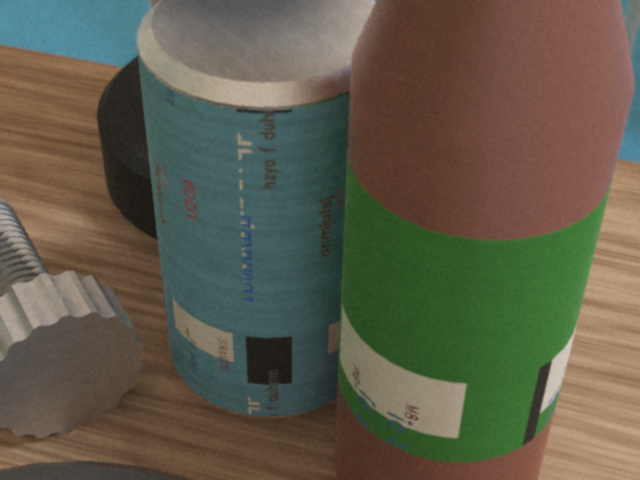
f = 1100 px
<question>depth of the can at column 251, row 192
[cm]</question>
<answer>27.4cm</answer>
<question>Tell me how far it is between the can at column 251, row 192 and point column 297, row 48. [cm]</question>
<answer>3.7cm</answer>
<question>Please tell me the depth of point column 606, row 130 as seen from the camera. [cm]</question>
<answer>21.8cm</answer>
